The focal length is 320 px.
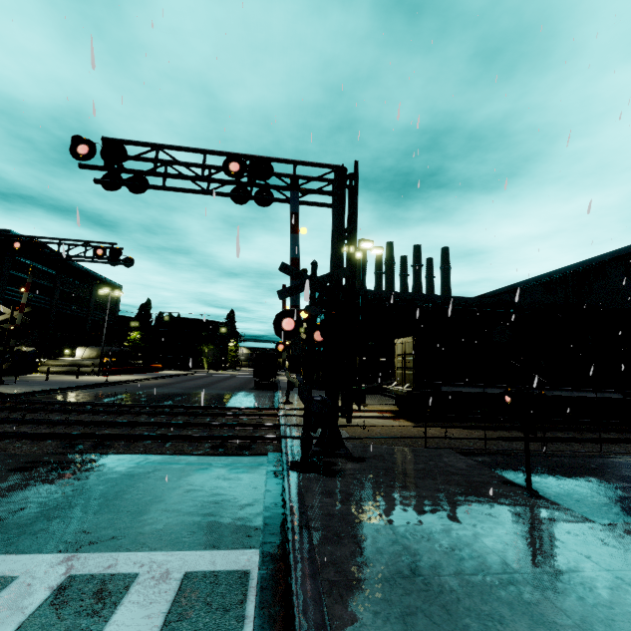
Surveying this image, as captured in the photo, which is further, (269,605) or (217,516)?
(217,516)

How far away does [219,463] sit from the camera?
8629 millimetres

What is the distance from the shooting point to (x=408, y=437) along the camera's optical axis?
1113 cm

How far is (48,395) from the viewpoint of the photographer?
20.6m

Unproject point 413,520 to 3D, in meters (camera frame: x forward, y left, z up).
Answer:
(5.28, -1.61, -3.40)

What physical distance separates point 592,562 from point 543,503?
2049 millimetres

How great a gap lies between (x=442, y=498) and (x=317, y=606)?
389cm

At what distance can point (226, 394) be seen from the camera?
26.3 meters

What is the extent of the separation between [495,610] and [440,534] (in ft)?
4.98

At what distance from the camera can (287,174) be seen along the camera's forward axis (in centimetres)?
1072

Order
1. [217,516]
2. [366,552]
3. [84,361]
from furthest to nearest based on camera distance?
[84,361] → [217,516] → [366,552]

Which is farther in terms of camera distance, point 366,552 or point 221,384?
point 221,384

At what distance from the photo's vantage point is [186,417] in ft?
47.7

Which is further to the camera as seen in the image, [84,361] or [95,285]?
[95,285]

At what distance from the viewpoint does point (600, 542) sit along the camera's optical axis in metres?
4.86

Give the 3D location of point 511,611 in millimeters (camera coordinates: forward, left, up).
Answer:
(3369, -2068, -3120)

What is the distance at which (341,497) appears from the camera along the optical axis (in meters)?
6.06

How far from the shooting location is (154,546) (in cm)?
468

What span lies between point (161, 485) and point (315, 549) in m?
4.23

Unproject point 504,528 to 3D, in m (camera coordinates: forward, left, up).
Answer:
(5.15, -3.05, -3.44)

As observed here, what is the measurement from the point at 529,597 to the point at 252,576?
10.7 feet

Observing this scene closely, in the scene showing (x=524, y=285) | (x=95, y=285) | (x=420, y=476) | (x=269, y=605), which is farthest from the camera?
(x=95, y=285)

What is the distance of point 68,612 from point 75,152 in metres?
10.2
